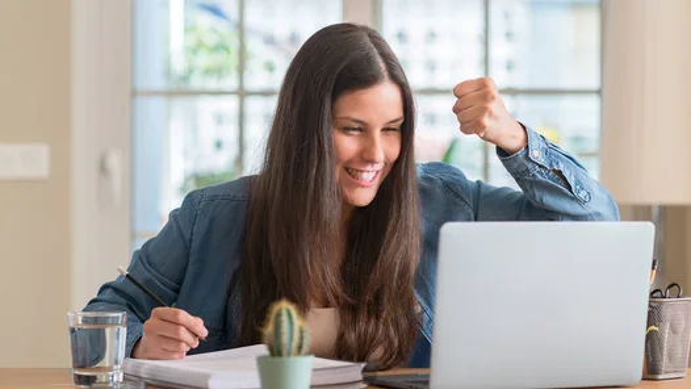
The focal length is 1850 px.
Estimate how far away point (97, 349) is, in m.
2.463
